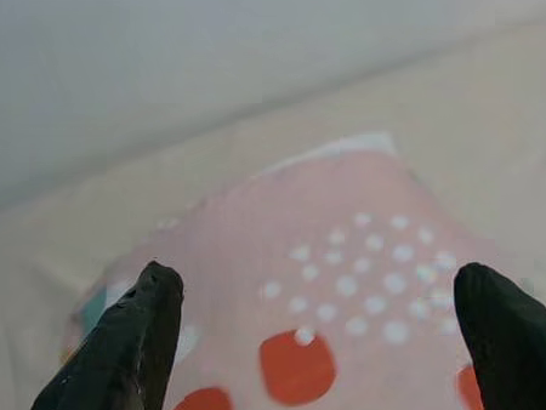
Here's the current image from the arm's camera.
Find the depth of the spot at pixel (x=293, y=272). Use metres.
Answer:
about 0.319 m
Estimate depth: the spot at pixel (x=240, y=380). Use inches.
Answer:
about 10.4 in
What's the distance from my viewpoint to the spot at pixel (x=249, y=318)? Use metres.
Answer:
about 0.298 m
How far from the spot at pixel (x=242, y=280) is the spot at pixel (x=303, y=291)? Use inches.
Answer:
about 1.8 in
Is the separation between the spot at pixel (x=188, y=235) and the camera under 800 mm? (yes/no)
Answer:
yes
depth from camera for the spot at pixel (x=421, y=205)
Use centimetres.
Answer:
about 37.3 cm
